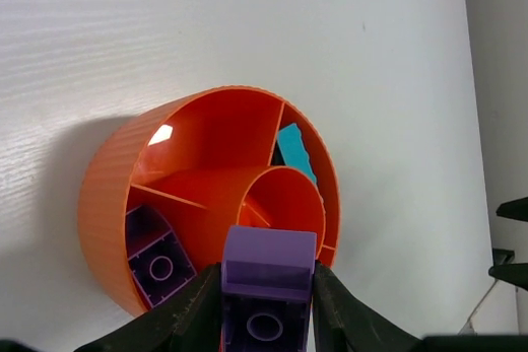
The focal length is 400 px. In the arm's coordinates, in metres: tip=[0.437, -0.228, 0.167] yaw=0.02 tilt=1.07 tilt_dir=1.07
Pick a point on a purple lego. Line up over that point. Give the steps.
Purple lego: pixel (266, 330)
Where the gripper would land: (267, 273)
Error right in the image ≈ -0.003 m
Error up in the image ≈ -0.020 m
Image right, in the arm's axes = (cos(yaw), sin(yaw)) = (cos(0.02), sin(0.02)) = (1.000, 0.020)
Image up, in the arm's axes = (-sin(yaw), cos(yaw)) = (-0.020, 1.000)
Move = error right · image right + error up · image up = -0.003 · (1.000, 0.020) + (-0.020) · (-0.020, 1.000) = (-0.003, -0.020) m
Target = tip + move = (0.437, -0.228) + (-0.003, -0.020) = (0.434, -0.248) m
Distance to move = √((-0.003)² + (-0.020)²) = 0.02022 m
Lined up before the move (within 0.02 m)? 0.02022 ≥ 0.02, so no
